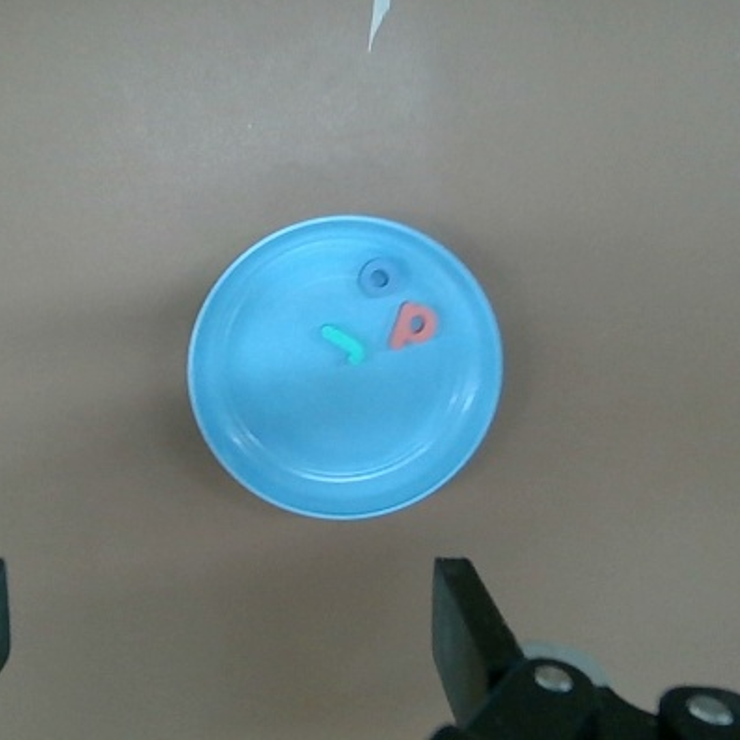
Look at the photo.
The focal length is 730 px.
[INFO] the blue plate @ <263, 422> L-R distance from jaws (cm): 0.7 right
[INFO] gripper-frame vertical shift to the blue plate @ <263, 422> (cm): 4.4 down
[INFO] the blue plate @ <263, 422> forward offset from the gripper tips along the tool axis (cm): 30.6
